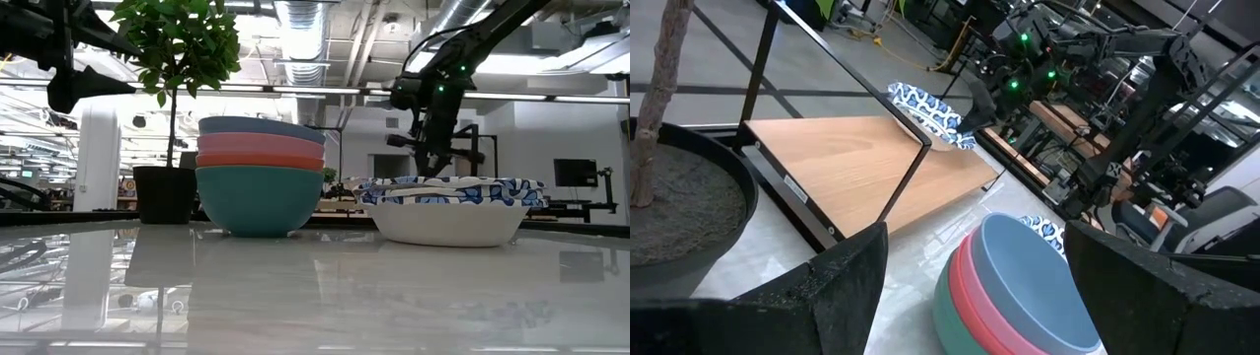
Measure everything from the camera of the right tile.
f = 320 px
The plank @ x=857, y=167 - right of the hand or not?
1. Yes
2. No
2. No
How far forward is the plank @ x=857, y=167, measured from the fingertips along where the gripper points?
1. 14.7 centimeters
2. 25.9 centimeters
2. 25.9 centimeters
